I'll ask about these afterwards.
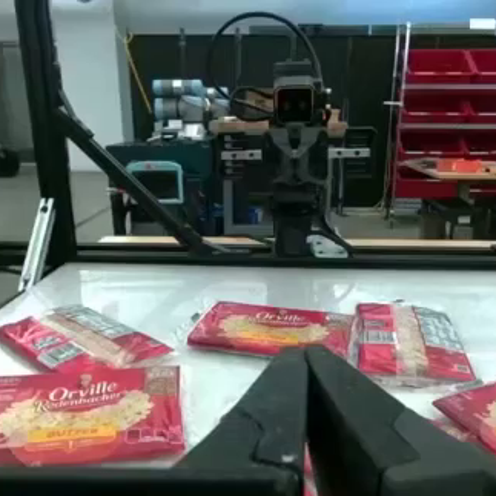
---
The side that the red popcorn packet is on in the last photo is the left.
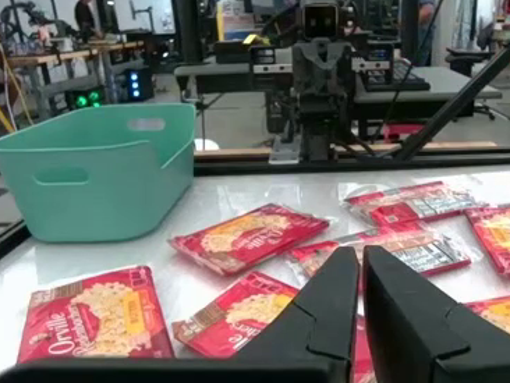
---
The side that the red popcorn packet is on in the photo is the left.
